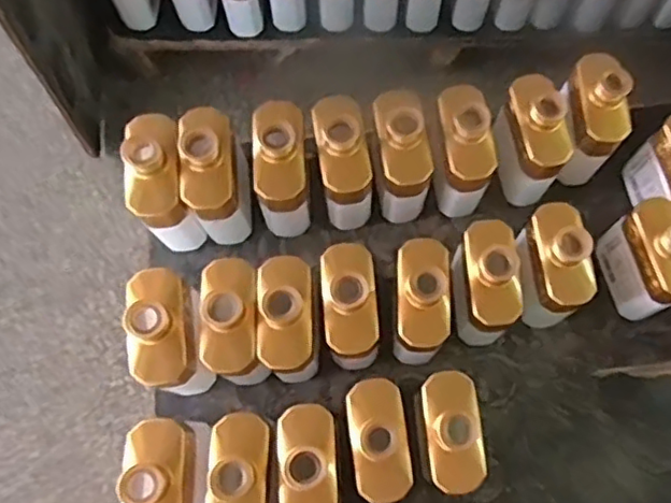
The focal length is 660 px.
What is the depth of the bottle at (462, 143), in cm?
76.5
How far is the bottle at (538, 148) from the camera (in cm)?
78.3
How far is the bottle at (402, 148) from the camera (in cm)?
76.1
